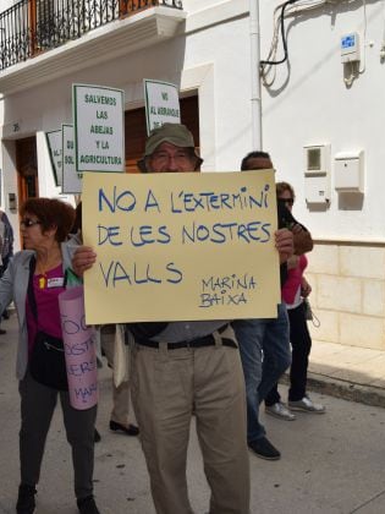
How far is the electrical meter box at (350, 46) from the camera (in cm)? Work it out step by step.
Edges: (350, 33), (350, 62)
Real size ≈ 29.0 cm
Size in the image = 62 - 33 = 29 px
Focal length ≈ 660 px
Distance from the camera = focal length · real size / size in the image = 660 · 29.0 / 29 = 660.0 cm
